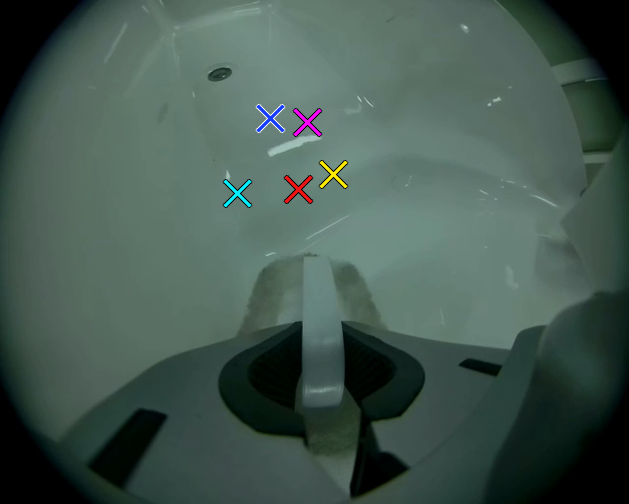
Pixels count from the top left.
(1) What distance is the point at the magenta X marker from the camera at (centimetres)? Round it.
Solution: 28
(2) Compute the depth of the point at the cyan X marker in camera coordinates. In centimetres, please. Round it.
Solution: 24
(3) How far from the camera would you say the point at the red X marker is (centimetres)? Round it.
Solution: 28
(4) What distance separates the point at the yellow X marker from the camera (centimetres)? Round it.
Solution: 30
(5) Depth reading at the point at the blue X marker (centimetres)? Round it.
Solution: 25
